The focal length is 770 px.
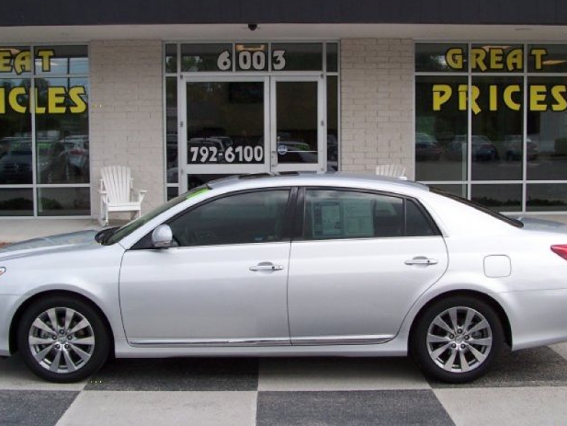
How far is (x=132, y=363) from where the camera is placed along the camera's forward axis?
6.20 m

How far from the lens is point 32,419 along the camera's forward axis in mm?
5007

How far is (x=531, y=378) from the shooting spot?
233 inches

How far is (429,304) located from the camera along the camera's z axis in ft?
18.3

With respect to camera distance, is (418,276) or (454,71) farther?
(454,71)

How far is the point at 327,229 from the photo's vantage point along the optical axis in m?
5.74

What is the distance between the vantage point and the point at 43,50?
13.9 m

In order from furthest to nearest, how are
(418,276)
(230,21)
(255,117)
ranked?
(255,117) > (230,21) > (418,276)

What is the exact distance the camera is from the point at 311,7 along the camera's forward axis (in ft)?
38.6

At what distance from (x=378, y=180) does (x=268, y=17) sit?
6.41 m

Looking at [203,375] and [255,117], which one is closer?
[203,375]

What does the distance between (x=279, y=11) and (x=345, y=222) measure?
22.3ft

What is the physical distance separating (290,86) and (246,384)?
8.83 meters

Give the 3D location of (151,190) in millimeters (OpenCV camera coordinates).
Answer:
(-2410, -402, 13905)

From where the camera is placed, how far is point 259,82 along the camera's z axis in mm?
13809

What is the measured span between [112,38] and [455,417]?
10.4 meters

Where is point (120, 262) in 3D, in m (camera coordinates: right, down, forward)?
(-1.19, 0.36, 5.59)

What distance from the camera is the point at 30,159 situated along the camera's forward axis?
1405 cm

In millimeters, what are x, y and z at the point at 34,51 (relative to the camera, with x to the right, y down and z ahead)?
(-4545, -2935, 13859)

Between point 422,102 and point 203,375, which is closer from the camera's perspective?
point 203,375

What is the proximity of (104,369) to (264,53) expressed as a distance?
8.82 meters

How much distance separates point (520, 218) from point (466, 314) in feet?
4.85

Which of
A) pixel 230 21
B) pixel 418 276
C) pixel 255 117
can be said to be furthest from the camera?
pixel 255 117
